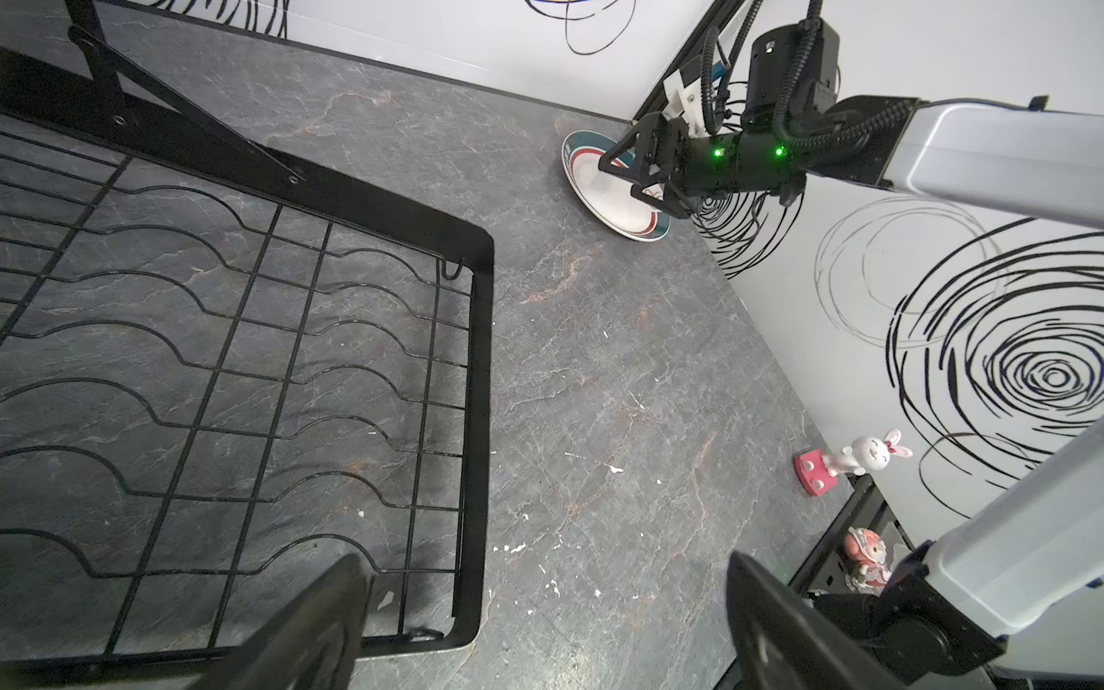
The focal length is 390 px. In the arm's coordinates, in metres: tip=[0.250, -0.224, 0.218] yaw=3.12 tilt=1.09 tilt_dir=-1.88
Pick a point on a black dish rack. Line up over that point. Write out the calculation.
Black dish rack: at (247, 310)
Going straight down, the gripper lands at: (387, 594)
Gap right in the picture ≈ -0.125 m
Gap up in the picture ≈ 0.153 m
Picture right, in the arm's axes = (cos(yaw), sin(yaw)) = (cos(3.12), sin(3.12)) = (-1.000, 0.022)
Picture up, in the arm's axes = (-sin(yaw), cos(yaw)) = (-0.022, -1.000)
Move = gap right × picture right + gap up × picture up = -0.125 × (-1.000, 0.022) + 0.153 × (-0.022, -1.000) = (0.122, -0.156) m
Goal = tip + move = (0.250, -0.224) + (0.122, -0.156) = (0.372, -0.380) m
Distance to move = √(0.122² + (-0.156)²) = 0.198 m
Lined up before moving (within 0.02 m)? 0.198 ≥ 0.02, so no
